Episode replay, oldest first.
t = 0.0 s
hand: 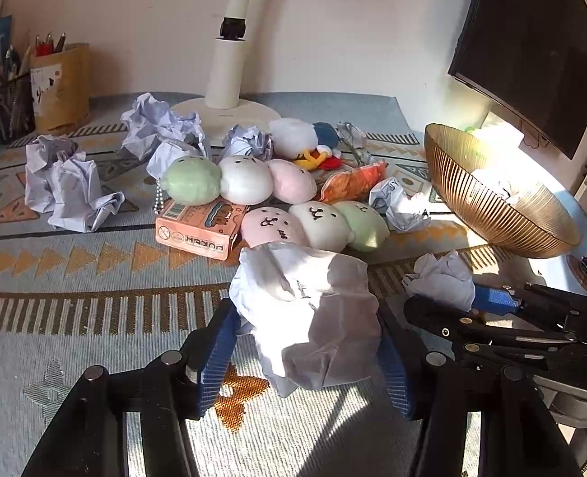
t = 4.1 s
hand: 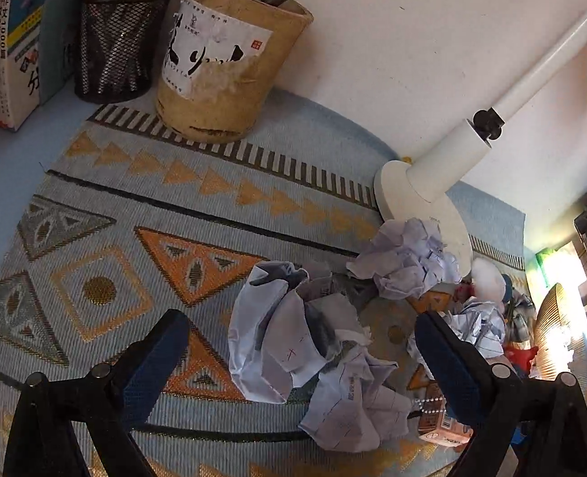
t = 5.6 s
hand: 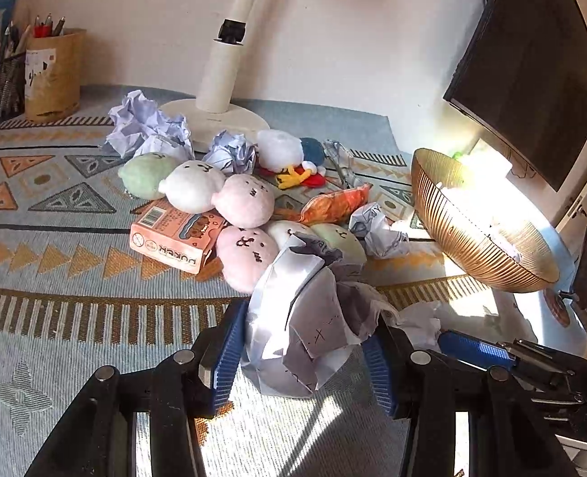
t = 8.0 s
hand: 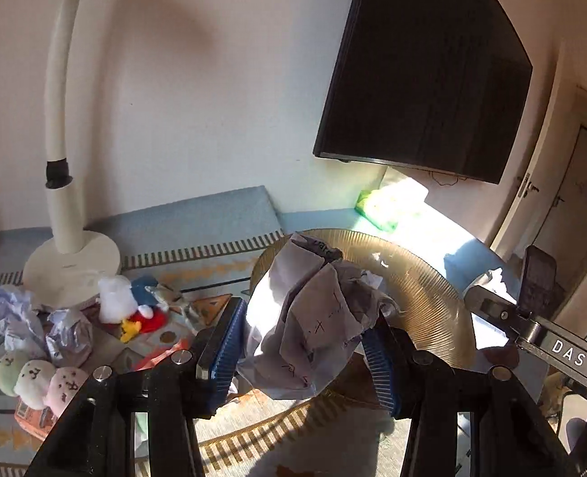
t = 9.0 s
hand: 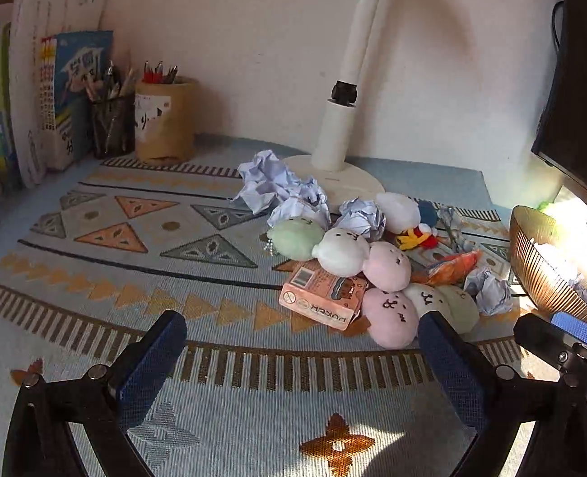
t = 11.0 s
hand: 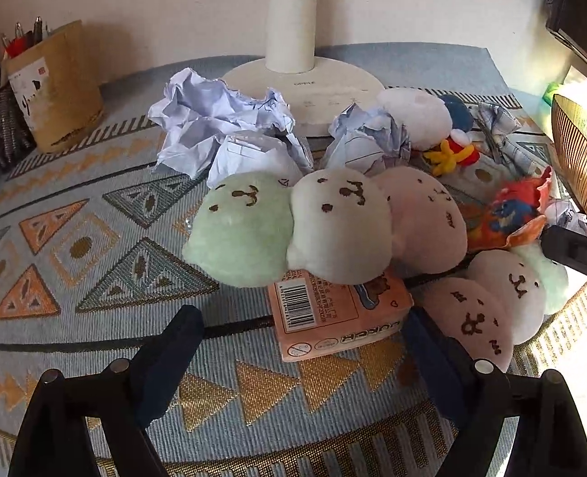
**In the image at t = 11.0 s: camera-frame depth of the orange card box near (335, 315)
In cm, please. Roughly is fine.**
10 centimetres

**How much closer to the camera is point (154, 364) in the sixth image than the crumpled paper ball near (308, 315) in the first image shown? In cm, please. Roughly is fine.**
2 centimetres

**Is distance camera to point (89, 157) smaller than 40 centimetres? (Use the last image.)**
Yes

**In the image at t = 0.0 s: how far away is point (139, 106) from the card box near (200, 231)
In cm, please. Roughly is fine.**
16 centimetres

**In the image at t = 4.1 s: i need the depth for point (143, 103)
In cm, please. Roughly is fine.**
19 centimetres

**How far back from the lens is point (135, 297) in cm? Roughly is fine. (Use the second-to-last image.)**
18 centimetres

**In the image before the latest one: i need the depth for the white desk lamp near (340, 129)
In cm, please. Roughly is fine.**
35 centimetres

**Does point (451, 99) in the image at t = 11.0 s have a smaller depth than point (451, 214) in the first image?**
Yes

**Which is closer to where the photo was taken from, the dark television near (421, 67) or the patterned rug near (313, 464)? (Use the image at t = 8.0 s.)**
The patterned rug

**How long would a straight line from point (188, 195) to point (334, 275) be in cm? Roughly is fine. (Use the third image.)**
10 centimetres

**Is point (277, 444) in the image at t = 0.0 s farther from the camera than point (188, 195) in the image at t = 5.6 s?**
No

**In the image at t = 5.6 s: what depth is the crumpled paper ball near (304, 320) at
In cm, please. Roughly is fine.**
10 centimetres

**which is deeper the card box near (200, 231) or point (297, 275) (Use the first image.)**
The card box near (200, 231)

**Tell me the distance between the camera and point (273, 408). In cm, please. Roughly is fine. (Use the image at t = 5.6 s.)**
13 centimetres

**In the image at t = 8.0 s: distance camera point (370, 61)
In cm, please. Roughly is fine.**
34 centimetres

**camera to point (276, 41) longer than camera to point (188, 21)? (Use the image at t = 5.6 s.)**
Yes

